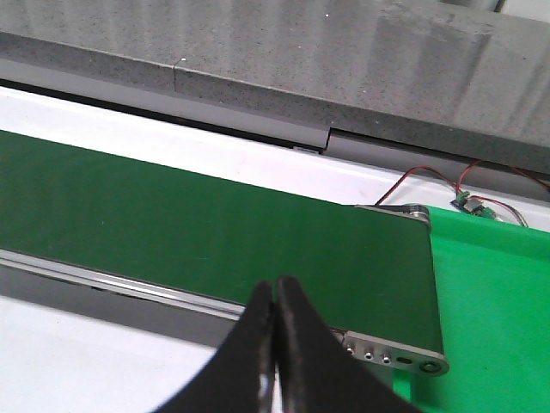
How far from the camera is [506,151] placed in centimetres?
55.2

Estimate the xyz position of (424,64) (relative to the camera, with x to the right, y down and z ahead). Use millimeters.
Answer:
(250, -215, 698)

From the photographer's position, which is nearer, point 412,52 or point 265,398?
point 265,398

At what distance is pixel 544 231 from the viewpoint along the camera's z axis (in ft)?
1.647

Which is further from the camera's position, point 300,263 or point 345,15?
point 345,15

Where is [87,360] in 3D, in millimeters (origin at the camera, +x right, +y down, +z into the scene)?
(-157, 139, 362)

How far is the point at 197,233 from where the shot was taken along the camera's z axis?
388 mm

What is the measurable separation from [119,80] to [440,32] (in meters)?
0.616

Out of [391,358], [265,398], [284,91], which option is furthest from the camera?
[284,91]

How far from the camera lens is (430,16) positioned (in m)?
0.914

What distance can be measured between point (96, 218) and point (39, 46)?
360mm

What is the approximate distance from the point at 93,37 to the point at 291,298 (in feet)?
2.118

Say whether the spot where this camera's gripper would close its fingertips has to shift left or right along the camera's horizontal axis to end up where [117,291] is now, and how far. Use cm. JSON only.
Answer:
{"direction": "left", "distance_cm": 13.0}

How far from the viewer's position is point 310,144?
0.631 meters

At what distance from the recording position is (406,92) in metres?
0.611

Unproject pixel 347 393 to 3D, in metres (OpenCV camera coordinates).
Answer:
(0.011, 0.029, 0.064)

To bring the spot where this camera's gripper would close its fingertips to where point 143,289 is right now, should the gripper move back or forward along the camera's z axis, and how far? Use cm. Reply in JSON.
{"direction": "forward", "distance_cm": 22.8}

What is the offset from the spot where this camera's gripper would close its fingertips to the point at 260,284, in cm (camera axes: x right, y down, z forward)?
(-0.6, -1.0, -0.9)

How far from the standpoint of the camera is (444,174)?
0.606 meters

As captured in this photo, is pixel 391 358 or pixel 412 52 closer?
pixel 391 358

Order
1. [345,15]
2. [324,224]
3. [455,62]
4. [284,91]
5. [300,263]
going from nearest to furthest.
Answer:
[300,263]
[324,224]
[284,91]
[455,62]
[345,15]

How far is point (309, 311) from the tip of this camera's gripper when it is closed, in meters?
0.026

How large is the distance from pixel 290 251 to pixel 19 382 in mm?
245

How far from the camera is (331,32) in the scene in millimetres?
768

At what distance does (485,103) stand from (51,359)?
61.5 cm

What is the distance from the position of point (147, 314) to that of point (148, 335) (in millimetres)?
29

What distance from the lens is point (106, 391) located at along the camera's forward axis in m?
0.346
